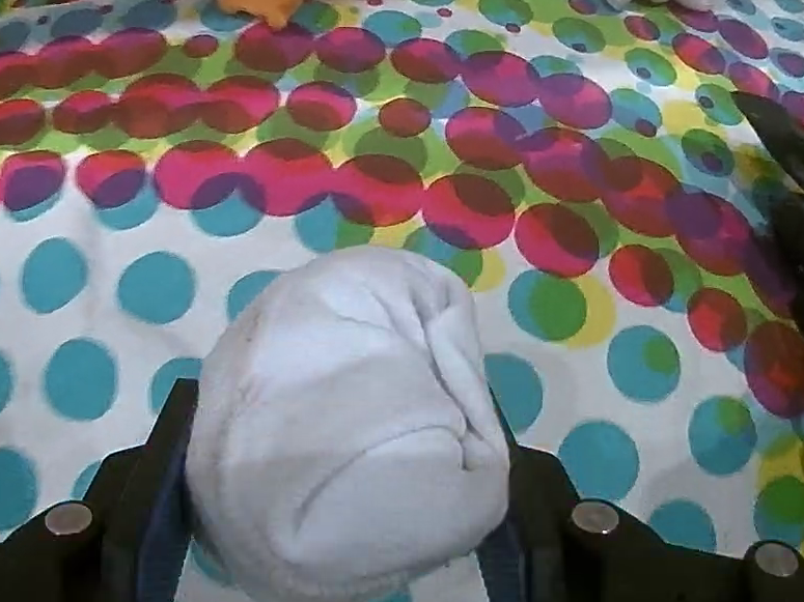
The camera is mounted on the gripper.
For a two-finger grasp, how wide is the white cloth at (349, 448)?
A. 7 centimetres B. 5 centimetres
B. 5 centimetres
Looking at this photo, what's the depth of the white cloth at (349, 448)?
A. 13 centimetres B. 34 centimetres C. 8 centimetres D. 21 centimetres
C. 8 centimetres
